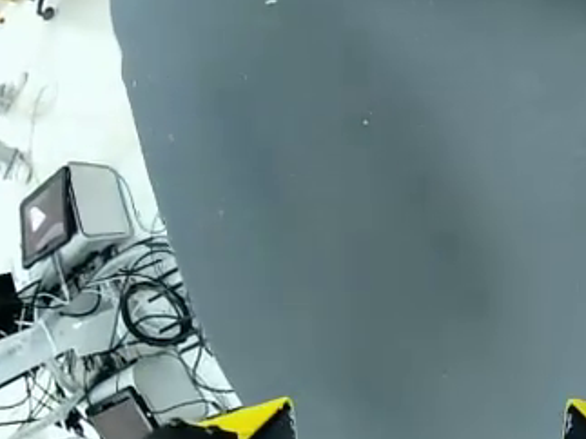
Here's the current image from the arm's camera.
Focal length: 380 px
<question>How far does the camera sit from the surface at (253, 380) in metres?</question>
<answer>0.262 m</answer>
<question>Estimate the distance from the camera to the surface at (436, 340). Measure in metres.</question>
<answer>0.224 m</answer>
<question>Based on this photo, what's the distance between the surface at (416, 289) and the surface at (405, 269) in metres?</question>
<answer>0.015 m</answer>
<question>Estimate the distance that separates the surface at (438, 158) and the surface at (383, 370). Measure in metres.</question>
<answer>0.144 m</answer>
